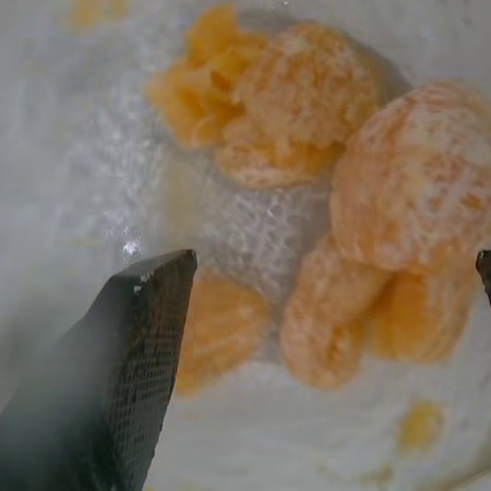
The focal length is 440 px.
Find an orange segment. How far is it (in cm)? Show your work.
Pixel: (228, 319)
Edge pixels: (217, 380), (234, 284)
Size in the image = sqrt((234 - 217)^2 + (380 - 284)^2) = 97 px
Real size: about 3.4 cm
Distance = focal length * real size / size in the image = 440 * 3.4 / 97 = 15.4 cm
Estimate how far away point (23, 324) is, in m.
0.15
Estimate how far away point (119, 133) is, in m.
0.15
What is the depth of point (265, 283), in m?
0.16
